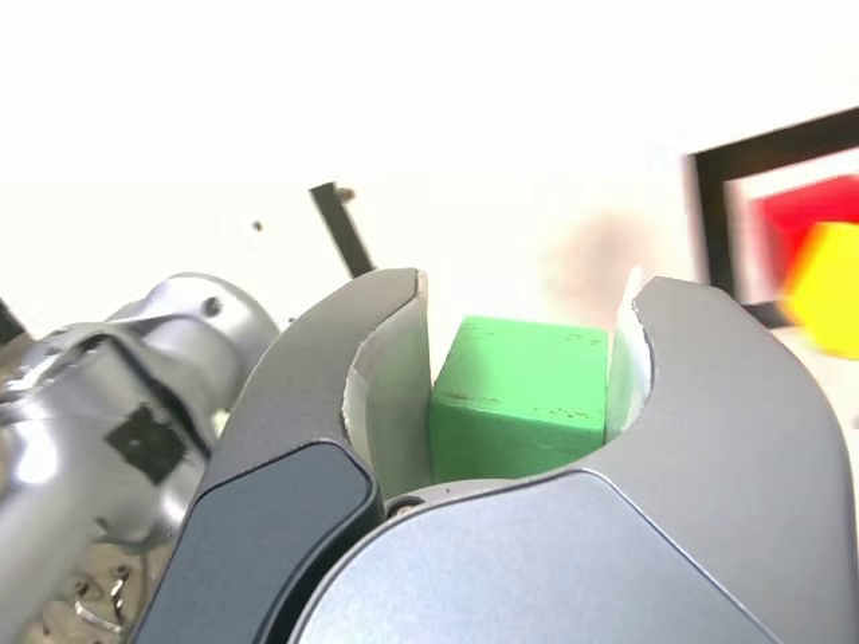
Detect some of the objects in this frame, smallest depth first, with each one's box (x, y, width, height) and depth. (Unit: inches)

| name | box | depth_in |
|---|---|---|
| yellow block | [785, 223, 74, 137] | 8.3 |
| red block | [758, 176, 101, 110] | 8.9 |

